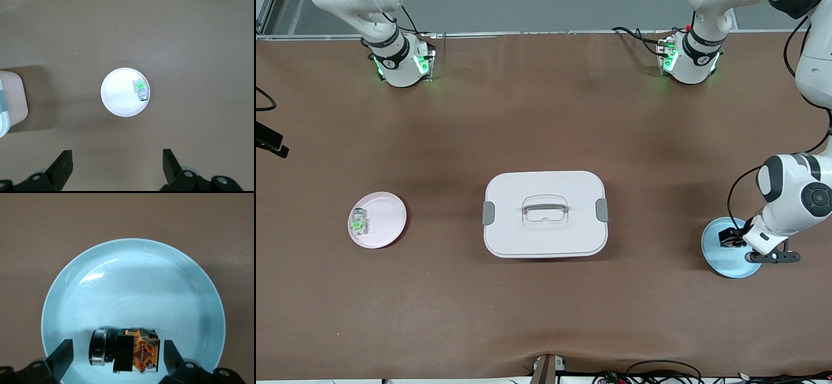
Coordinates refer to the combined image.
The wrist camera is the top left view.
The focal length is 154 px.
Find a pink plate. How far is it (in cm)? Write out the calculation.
Location: (119, 95)
Edges: (125, 67), (125, 117)
Size in pixels = 117 - 67 = 50 px
Actual size ~ 18.6 cm
Distance = focal length * actual size / size in pixels = 154 * 18.6 / 50 = 57.3 cm
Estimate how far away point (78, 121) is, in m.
0.614
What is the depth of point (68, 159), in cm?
14.0
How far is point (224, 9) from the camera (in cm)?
53.7
